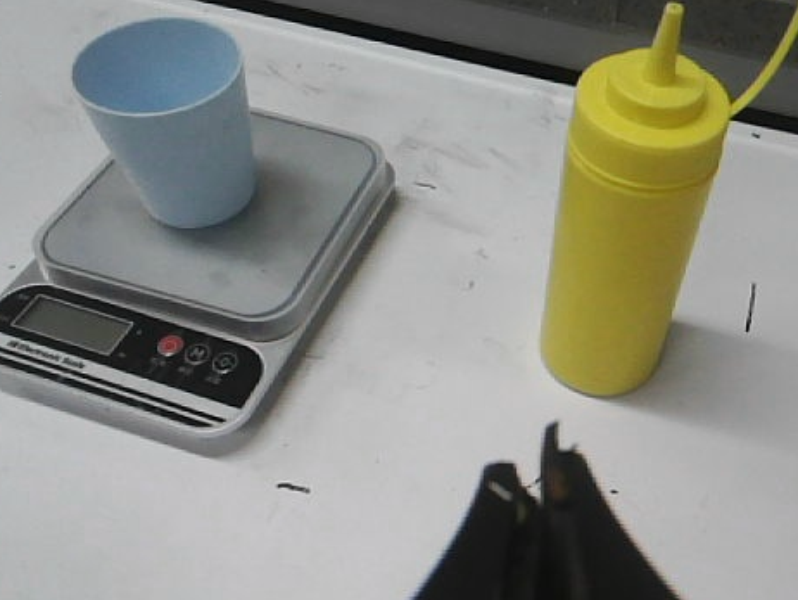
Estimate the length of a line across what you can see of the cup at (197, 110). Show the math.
Real size: about 6.7 cm
Endpoints: (112, 152), (244, 87)
Apparent size = sqrt((244 - 112)^2 + (152 - 87)^2) = 147 px
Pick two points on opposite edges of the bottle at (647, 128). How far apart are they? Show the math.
Real size: about 6.0 cm
Endpoints: (576, 95), (717, 160)
Apparent size = sqrt((717 - 576)^2 + (160 - 95)^2) = 155 px
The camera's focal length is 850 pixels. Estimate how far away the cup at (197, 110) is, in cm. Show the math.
Depth = focal length * real size / apparent size = 850 * 6.7 / 147 = 38.7 cm
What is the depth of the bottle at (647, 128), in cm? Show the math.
Depth = focal length * real size / apparent size = 850 * 6.0 / 155 = 32.9 cm
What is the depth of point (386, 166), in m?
0.503
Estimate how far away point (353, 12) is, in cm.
62.4
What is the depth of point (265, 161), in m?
0.478
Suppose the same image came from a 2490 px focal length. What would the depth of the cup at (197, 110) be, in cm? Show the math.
Depth = focal length * real size / apparent size = 2490 * 6.7 / 147 = 113.5 cm
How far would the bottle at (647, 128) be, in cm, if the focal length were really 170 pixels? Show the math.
Depth = focal length * real size / apparent size = 170 * 6.0 / 155 = 6.6 cm
